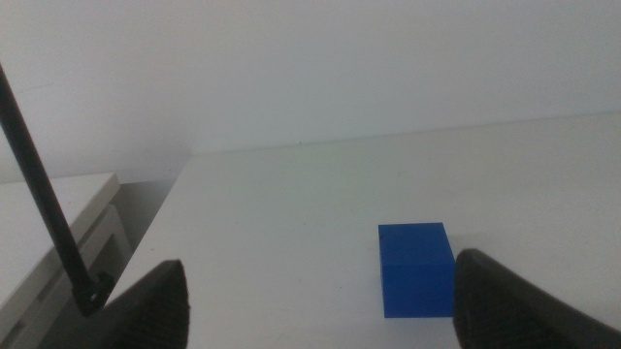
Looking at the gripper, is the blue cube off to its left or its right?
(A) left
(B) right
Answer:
B
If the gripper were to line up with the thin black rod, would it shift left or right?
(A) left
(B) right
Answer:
A
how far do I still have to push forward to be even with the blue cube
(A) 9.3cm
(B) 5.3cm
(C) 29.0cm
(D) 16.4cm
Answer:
D
